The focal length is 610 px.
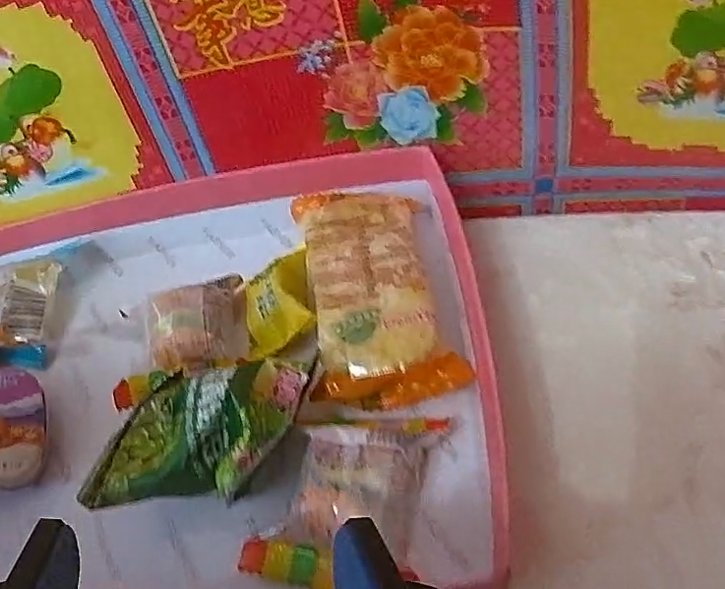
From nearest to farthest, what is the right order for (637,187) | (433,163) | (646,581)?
(646,581) < (433,163) < (637,187)

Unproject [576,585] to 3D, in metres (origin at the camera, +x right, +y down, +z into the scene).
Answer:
(0.066, 0.078, 0.151)

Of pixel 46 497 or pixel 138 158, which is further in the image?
pixel 138 158

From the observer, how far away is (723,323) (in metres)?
0.202

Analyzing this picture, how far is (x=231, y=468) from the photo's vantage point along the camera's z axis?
155mm

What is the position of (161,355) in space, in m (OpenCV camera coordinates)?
(-0.069, 0.021, 0.201)

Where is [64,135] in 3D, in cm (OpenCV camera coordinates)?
(-12.2, -7.2, 23.0)

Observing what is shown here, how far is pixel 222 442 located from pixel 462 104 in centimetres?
15.5

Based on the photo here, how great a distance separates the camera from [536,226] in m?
0.252

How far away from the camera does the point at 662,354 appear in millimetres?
198

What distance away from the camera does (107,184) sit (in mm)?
251

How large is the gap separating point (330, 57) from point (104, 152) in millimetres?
105

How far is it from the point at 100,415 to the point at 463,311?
13.7 centimetres

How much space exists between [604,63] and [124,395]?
0.219 meters

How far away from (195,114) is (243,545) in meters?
0.163

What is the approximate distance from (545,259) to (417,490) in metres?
0.112

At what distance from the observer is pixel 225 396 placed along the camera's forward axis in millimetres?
164

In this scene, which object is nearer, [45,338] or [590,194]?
[45,338]

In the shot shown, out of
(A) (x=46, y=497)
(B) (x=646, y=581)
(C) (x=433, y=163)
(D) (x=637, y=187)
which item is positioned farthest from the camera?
(D) (x=637, y=187)

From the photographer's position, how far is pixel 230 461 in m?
0.157

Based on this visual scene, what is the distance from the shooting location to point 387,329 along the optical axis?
0.623 ft

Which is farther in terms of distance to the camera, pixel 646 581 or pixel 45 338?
pixel 45 338

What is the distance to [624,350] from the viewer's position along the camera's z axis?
0.203 m
